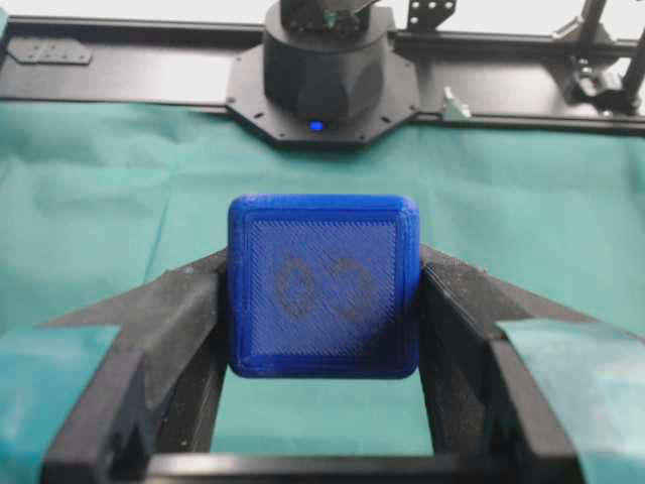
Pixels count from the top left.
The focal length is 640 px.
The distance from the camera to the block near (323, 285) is 12.5cm.
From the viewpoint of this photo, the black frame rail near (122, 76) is 71.7cm away.
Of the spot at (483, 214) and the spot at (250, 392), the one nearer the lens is the spot at (250, 392).
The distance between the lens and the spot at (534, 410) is 8.9cm.
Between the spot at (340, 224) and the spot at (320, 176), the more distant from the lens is the spot at (320, 176).
